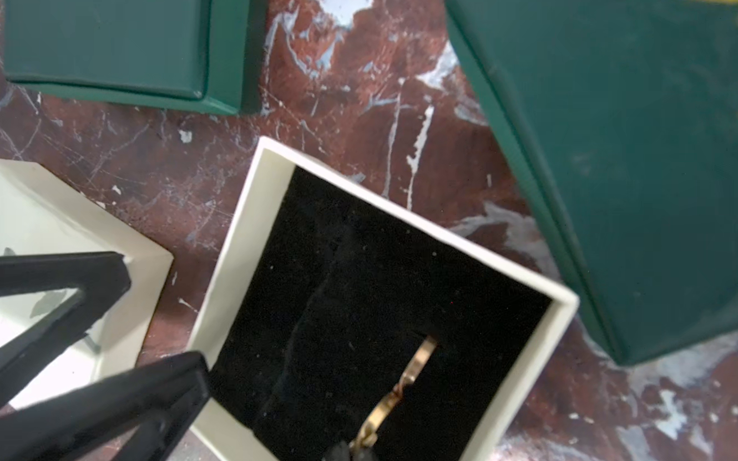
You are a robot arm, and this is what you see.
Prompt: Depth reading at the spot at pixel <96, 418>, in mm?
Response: Around 71 mm.

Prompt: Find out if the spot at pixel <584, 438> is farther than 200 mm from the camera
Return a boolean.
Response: False

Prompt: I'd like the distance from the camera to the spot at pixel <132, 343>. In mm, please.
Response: Around 153 mm.

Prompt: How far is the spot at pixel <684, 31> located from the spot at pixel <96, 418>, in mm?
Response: Around 132 mm.

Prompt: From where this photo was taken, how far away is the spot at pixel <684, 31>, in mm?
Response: Around 74 mm.

